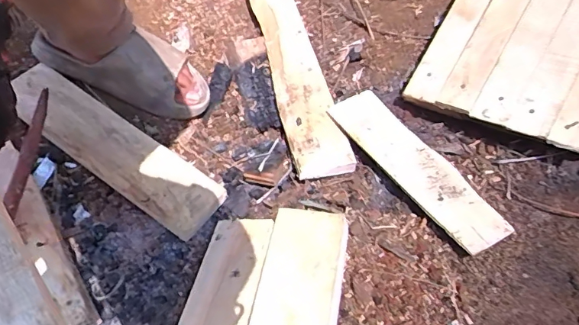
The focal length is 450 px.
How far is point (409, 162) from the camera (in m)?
0.66
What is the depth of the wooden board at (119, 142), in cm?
68.0
